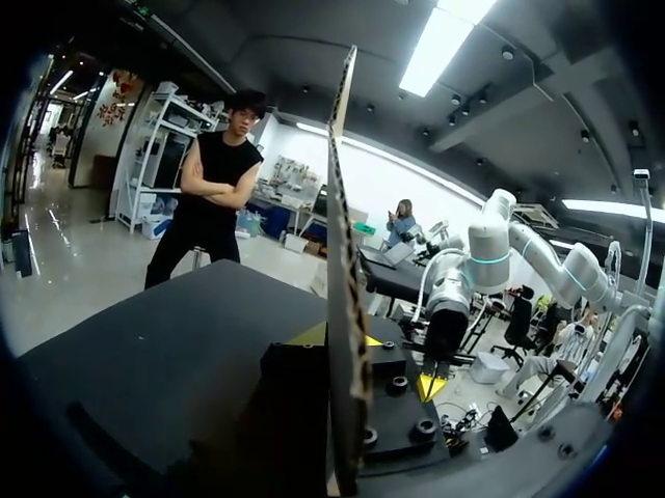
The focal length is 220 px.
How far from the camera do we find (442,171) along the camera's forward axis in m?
4.232

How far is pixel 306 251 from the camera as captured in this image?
4246mm

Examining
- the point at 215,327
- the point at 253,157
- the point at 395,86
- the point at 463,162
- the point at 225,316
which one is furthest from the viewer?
the point at 463,162

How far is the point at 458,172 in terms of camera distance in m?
4.213

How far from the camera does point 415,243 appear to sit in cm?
213.7

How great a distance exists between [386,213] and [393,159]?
126.8cm

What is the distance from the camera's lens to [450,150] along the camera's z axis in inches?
162.81

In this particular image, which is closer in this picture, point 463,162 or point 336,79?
point 336,79

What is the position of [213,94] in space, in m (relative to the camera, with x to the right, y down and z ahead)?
(-2.527, -3.120, 3.290)

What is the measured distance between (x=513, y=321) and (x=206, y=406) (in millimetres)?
3369

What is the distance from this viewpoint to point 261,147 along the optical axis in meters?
3.782

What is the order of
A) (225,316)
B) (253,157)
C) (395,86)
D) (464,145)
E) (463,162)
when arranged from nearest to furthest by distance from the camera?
(225,316) → (253,157) → (395,86) → (464,145) → (463,162)

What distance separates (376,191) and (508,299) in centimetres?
451.7

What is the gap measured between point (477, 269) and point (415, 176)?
486.2 cm

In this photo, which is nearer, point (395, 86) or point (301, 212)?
point (395, 86)

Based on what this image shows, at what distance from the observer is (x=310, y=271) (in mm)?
3340

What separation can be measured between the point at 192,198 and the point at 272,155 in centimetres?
423.9

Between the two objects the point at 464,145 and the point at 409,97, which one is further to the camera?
the point at 464,145

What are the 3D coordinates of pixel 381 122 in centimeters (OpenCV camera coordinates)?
(101.9, -259.6, 413.1)

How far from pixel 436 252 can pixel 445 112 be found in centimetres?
297.8

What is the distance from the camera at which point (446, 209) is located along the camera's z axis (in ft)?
15.709

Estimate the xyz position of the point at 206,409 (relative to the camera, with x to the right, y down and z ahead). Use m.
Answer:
(-0.176, 0.229, 0.198)

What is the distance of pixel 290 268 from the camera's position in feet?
10.396
